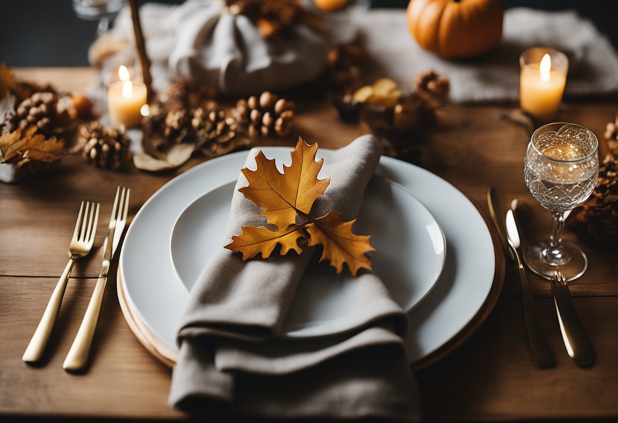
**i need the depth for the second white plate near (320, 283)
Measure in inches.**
24.1

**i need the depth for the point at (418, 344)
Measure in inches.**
22.7

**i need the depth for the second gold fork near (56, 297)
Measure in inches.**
24.8

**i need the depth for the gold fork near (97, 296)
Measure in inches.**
24.8

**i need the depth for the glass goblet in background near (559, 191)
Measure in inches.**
24.7

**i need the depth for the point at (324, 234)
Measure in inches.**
24.1

